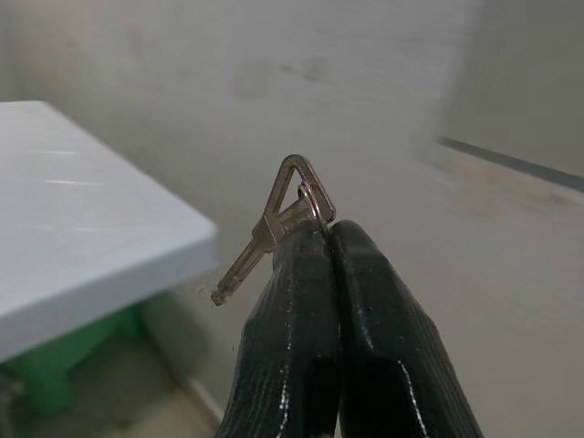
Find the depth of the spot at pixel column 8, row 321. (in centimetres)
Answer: approx. 25.5 centimetres
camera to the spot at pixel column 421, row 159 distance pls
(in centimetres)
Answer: approx. 30.0 centimetres
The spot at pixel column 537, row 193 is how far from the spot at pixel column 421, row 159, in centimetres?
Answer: approx. 8.7 centimetres
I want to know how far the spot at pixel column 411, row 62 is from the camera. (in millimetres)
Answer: approx. 286 millimetres
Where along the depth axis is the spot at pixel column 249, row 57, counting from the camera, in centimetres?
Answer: approx. 42.9 centimetres
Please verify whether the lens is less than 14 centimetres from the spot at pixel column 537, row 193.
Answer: no
